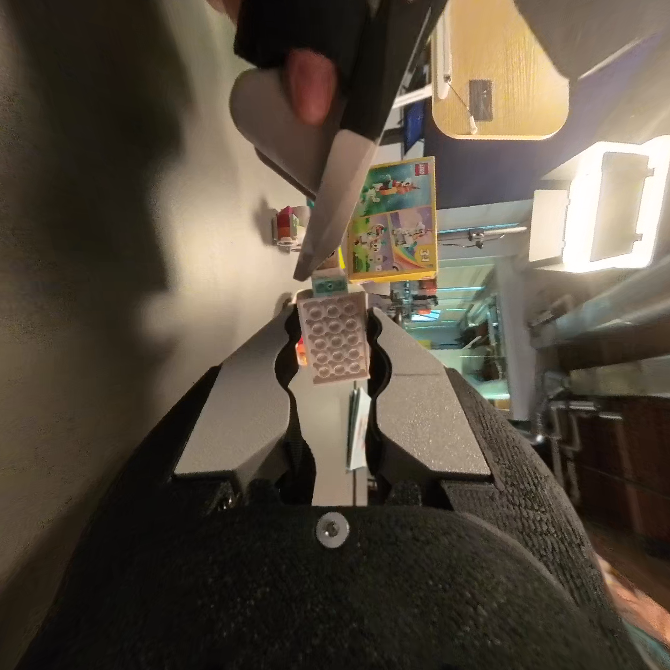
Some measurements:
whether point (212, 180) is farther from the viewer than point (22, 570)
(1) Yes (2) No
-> 1
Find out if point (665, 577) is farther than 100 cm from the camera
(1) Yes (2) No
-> 1
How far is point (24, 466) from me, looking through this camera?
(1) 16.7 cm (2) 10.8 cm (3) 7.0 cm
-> 3
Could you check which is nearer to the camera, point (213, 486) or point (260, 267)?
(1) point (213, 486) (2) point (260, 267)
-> 1
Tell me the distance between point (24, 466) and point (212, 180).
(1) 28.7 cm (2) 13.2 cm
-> 2
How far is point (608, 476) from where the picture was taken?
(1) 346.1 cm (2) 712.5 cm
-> 1
